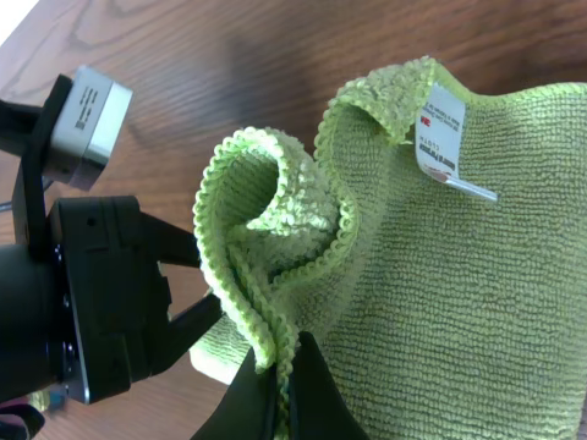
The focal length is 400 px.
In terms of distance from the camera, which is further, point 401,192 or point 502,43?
point 502,43

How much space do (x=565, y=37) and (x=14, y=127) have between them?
223 mm

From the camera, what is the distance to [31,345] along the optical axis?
126 millimetres

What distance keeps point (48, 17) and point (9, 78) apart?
137mm

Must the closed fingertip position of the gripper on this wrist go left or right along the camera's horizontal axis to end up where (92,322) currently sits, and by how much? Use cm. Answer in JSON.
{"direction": "left", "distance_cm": 6.1}

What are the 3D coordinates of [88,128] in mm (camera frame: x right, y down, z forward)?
(-85, -38, 162)

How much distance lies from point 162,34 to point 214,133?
0.11 meters

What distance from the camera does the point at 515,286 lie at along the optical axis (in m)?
0.12

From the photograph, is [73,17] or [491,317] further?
[73,17]

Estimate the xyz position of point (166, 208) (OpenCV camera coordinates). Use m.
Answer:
(-0.091, -0.008, 0.283)

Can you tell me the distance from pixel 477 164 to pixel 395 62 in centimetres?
7.5

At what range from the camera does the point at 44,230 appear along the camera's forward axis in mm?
145

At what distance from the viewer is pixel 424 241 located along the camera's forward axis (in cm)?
13.0

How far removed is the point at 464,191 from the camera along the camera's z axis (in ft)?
0.42

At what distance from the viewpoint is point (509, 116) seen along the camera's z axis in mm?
133

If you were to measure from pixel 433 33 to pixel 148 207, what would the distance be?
0.22 m

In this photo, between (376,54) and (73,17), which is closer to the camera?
(376,54)

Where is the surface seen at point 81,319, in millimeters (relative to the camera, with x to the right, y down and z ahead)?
(-66, 31, 121)

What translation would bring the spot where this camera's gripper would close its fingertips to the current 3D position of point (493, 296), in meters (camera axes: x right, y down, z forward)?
(0.064, -0.011, 0.027)

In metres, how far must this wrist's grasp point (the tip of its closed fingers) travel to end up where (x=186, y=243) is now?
0.10

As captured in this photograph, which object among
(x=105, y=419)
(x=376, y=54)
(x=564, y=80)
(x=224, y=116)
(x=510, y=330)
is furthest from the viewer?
(x=105, y=419)

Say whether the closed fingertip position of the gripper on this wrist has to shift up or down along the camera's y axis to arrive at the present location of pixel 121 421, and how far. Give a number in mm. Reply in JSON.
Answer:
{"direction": "down", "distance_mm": 121}

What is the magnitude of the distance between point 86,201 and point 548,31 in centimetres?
17.6

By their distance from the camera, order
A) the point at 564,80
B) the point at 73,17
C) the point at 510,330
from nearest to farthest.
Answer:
the point at 510,330 → the point at 564,80 → the point at 73,17

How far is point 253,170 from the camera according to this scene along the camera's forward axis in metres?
0.10

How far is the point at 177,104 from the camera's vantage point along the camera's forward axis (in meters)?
0.28

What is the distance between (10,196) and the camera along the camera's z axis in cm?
49.5
